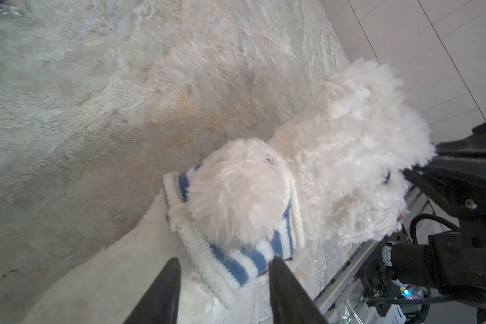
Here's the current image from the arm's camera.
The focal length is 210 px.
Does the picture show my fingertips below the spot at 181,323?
no
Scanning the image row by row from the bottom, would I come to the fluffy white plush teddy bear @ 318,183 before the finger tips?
no
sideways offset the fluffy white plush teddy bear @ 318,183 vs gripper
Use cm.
6.6 to the right
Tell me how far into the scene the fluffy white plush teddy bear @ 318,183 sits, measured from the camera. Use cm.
14.6
